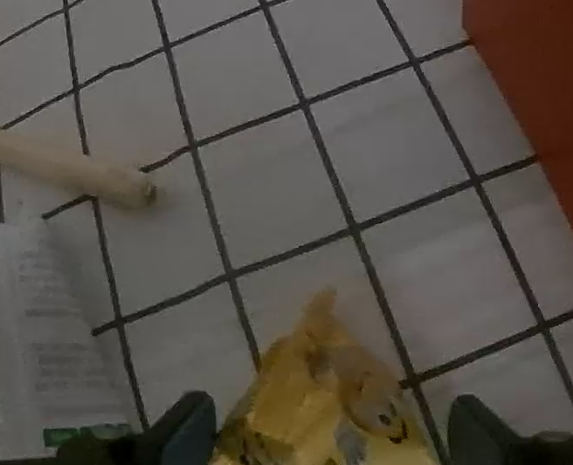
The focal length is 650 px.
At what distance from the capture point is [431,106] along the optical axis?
19.6 centimetres

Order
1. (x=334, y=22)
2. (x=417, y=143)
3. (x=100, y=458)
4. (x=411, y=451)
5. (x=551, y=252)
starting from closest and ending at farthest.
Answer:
(x=100, y=458)
(x=411, y=451)
(x=551, y=252)
(x=417, y=143)
(x=334, y=22)

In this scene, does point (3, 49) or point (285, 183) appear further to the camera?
point (3, 49)

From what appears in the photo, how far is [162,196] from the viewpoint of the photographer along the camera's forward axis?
0.673ft

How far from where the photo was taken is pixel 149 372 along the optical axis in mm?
184

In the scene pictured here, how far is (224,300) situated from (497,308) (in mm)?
77

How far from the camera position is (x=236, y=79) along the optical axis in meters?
0.215

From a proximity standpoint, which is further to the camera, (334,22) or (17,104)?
(17,104)

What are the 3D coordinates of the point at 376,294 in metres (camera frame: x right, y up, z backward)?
(0.025, -0.017, -0.178)

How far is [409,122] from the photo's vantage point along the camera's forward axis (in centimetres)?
19.5

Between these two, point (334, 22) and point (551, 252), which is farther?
point (334, 22)

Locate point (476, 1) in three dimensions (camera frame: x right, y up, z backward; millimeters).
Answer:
(55, 69, -178)

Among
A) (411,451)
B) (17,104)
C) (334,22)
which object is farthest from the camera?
(17,104)

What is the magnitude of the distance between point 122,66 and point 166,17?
25 millimetres

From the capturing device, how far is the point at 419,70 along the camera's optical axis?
201mm

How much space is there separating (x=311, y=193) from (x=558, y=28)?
0.088m

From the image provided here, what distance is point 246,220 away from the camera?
0.195 m

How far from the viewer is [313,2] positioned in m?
0.221

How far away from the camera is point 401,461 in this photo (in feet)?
0.482

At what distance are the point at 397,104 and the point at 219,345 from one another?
0.091m

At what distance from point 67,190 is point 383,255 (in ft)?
0.361

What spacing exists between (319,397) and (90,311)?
0.090 metres

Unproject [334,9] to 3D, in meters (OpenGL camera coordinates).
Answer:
(0.016, 0.078, -0.218)
